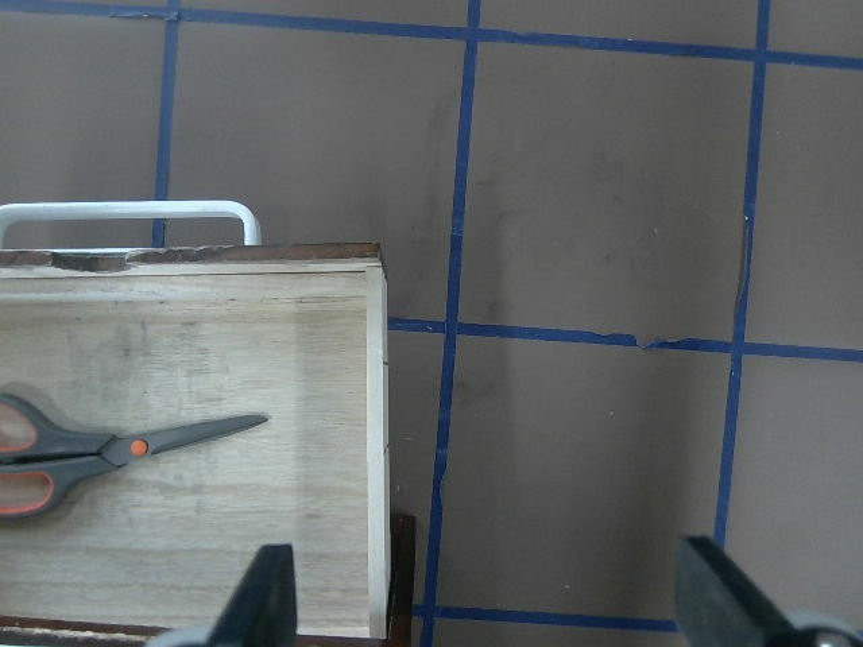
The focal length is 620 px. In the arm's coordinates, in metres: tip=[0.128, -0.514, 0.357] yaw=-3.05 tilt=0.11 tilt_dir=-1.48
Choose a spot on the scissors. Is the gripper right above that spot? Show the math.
Scissors: pixel (46, 457)
Where the gripper would land: (451, 401)
Offset right in the picture: about -0.253 m
Offset up in the picture: about -0.016 m
Picture right, in the arm's axes = (cos(yaw), sin(yaw)) = (cos(-3.05), sin(-3.05)) = (-0.996, -0.091)
Picture up, in the arm's axes = (-sin(yaw), cos(yaw)) = (0.091, -0.996)
Move = offset right * picture right + offset up * picture up = -0.253 * (-0.996, -0.091) + (-0.016) * (0.091, -0.996) = (0.251, 0.039) m
Goal = tip + move = (0.128, -0.514) + (0.251, 0.039) = (0.379, -0.475) m
Distance to move = sqrt(0.251^2 + 0.039^2) = 0.254 m
Lined up (within 0.02 m)? 0.254 >= 0.02, so no
